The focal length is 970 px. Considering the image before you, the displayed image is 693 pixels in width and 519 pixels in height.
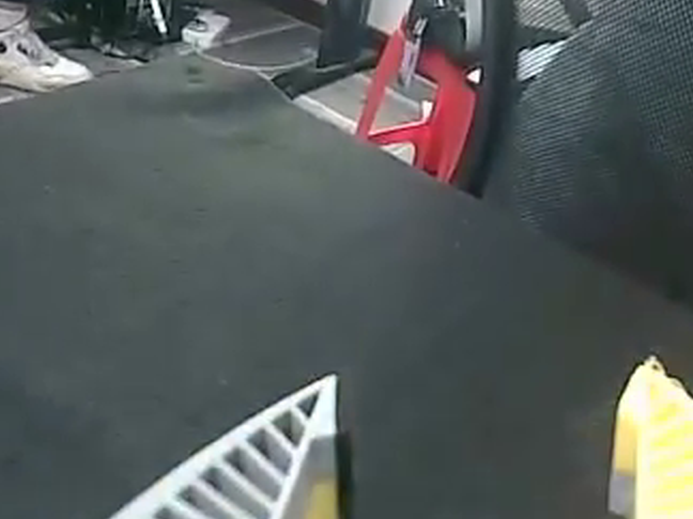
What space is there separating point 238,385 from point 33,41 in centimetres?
155.5

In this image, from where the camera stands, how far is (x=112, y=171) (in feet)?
1.705

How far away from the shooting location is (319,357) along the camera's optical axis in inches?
17.12

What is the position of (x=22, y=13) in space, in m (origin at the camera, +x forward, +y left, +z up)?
(1.787, 0.585, 0.446)

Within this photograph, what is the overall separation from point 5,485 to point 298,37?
6.819 feet

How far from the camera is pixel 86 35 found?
1980 mm

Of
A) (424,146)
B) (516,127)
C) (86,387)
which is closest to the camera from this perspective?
(86,387)

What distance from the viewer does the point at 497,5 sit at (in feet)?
2.441

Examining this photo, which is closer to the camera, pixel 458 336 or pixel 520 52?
pixel 458 336

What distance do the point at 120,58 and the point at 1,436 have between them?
5.521 ft

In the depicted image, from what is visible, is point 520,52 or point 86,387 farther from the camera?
point 520,52

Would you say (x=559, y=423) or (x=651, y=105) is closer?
(x=559, y=423)

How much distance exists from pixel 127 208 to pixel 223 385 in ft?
0.443

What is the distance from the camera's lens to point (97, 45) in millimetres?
1970

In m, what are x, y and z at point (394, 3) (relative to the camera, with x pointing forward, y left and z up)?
(2.271, -0.113, 0.606)

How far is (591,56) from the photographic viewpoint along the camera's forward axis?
712 millimetres

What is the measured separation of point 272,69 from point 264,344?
1791 millimetres

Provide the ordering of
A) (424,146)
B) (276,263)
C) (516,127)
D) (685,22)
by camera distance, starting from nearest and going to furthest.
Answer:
1. (276,263)
2. (685,22)
3. (516,127)
4. (424,146)

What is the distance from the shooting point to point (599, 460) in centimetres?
41.6

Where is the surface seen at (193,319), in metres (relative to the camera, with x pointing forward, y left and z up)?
(0.438, 0.068, -0.026)

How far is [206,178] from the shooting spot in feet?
1.753

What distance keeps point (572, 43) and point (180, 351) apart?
1.444 ft

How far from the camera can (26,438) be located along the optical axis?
367 mm
